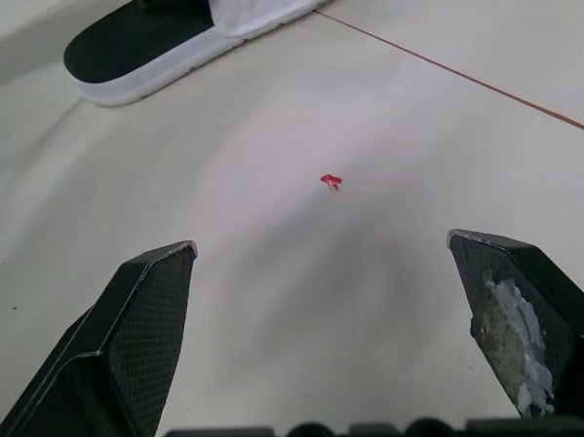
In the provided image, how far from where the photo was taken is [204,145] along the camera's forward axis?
0.236 meters

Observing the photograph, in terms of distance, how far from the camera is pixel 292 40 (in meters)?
0.274

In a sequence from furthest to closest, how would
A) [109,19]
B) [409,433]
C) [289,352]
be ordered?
[109,19], [289,352], [409,433]

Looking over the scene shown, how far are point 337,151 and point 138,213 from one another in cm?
12.0

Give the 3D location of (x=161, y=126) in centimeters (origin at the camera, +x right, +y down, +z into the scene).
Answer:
(-8.7, -6.1, 25.0)

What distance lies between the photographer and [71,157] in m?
0.249

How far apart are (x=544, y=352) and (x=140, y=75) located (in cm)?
28.1

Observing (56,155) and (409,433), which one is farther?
(56,155)

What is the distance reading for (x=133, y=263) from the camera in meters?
0.079

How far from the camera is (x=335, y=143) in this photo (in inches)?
8.75

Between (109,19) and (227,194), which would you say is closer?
(227,194)

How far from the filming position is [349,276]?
178mm

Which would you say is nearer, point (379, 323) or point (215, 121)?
point (379, 323)

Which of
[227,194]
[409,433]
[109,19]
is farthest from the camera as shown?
[109,19]

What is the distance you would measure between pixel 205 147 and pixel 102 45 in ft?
0.409

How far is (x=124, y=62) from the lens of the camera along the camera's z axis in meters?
0.263

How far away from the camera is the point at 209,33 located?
0.275 metres

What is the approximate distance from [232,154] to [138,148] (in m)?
0.065

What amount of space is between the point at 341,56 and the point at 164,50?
127mm

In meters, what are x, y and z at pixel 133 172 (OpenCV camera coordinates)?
(-0.099, -0.028, 0.234)

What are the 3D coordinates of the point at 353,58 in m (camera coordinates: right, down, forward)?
(0.042, -0.110, 0.258)

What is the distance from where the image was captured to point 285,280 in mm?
181

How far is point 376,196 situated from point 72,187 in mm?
187
